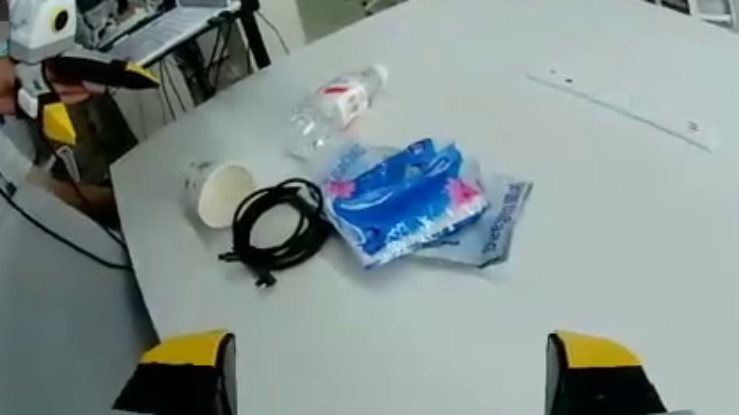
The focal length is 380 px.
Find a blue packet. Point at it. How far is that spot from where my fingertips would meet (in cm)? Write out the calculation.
Where the fingertips would meet: pixel (412, 323), depth ≈ 12.8 cm
Blue packet: pixel (392, 203), depth ≈ 32.7 cm
Forward = object depth - fingertip depth = 32.7 - 12.8 = 19.9 cm
Right of the fingertips ≈ -0.1 cm
Down from the fingertips ≈ -2.7 cm
Straight-line distance = √(forward² + right² + down²) = √(19.9² + (-0.1)² + (-2.7)²) = 20.1 cm
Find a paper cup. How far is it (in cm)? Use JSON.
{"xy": [215, 188], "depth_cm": 36.1}
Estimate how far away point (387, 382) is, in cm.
23.8
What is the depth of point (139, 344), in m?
0.300
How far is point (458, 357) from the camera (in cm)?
24.4
